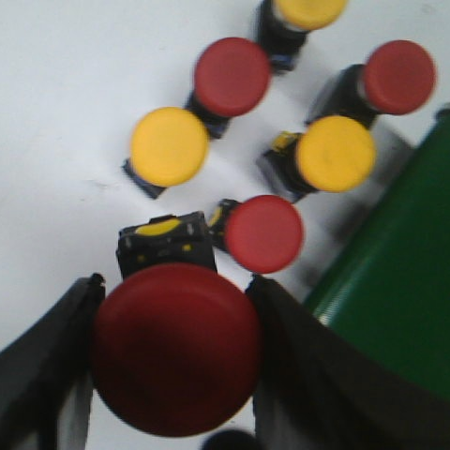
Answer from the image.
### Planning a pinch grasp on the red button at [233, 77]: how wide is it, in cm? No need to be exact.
4 centimeters or so.

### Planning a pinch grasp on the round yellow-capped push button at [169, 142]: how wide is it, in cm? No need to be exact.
4 centimeters or so.

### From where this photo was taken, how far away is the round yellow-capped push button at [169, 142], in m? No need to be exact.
Estimated at 0.22 meters.

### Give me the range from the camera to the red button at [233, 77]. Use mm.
Roughly 222 millimeters from the viewpoint.

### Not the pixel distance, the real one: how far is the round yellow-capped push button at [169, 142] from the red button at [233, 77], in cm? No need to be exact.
About 4 centimeters, straight-line.

